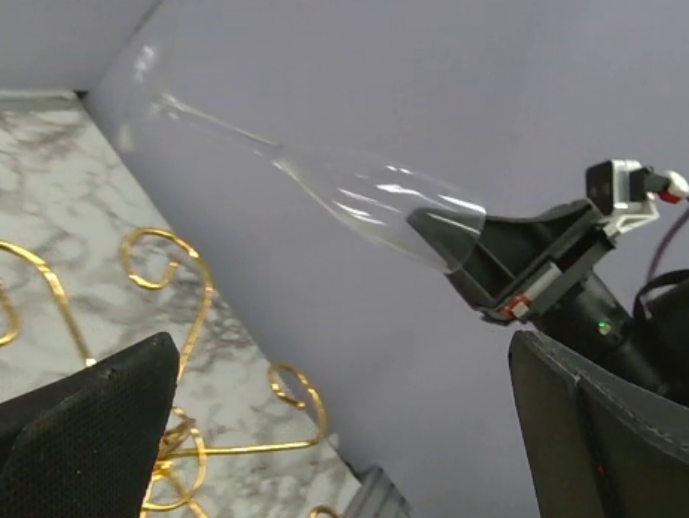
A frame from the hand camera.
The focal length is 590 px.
So how far away from us is point (610, 399) in this picture? No need to be exact. Don't use digits.
Answer: Nine centimetres
camera to point (118, 179) distance pls
No need to be exact. Don't use digits.
Answer: Eighty-seven centimetres
In this picture, how far from the camera is point (116, 426)? No need to be exact. Don't use digits.
Answer: Eleven centimetres
i need the depth for point (55, 27)
No need to be exact. Don't use digits.
Answer: Seventy-seven centimetres
Please verify whether the lens is less than 40 centimetres from point (347, 49). Answer yes or no.
Answer: No
the depth at point (414, 317)? No need to be exact. Don't use digits.
Answer: Eighty-three centimetres
